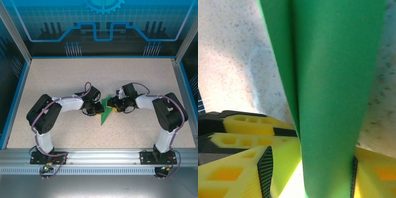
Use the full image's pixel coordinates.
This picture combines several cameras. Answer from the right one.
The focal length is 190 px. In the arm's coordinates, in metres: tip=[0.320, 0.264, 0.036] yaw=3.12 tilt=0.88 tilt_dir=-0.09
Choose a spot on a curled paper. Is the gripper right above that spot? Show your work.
Curled paper: pixel (337, 65)
Going straight down, the gripper lands at: (307, 154)
Error right in the picture ≈ 0.016 m
Error up in the picture ≈ 0.050 m
Picture right, in the arm's axes = (cos(yaw), sin(yaw)) = (cos(3.12), sin(3.12)) = (-1.000, 0.022)
Picture up, in the arm's axes = (-sin(yaw), cos(yaw)) = (-0.022, -1.000)
Move = error right × picture right + error up × picture up = 0.016 × (-1.000, 0.022) + 0.050 × (-0.022, -1.000) = (-0.017, -0.050) m
New position = tip + move = (0.320, 0.264) + (-0.017, -0.050) = (0.303, 0.214) m
Length of the move = √((-0.017)² + (-0.050)²) = 0.053 m
Lined up (within 0.02 m)? 0.053 ≥ 0.02, so no
